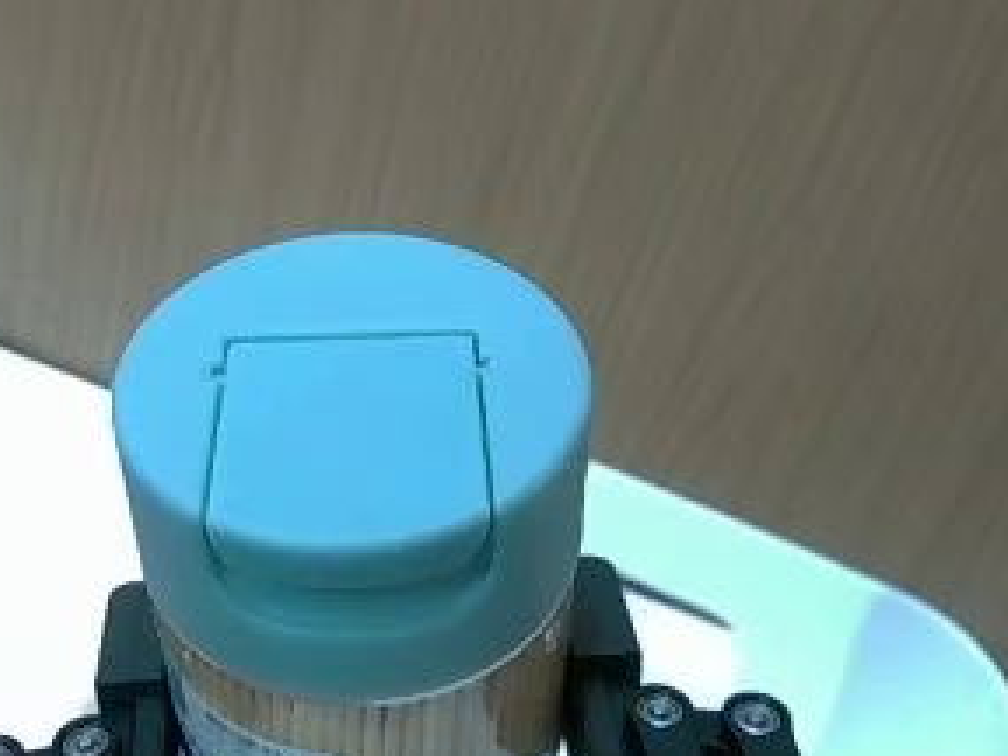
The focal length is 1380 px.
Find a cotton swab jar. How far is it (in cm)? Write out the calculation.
Position in the image: (351, 414)
Endpoints: (148, 585), (574, 556)
Size in pixels = sqrt((574 - 148)**2 + (585 - 556)**2) = 427 px
Real size ~ 3.9 cm
Distance = focal length * real size / size in pixels = 1380 * 3.9 / 427 = 12.6 cm
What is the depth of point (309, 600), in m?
0.115
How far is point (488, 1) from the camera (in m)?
0.423
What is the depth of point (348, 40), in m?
0.444
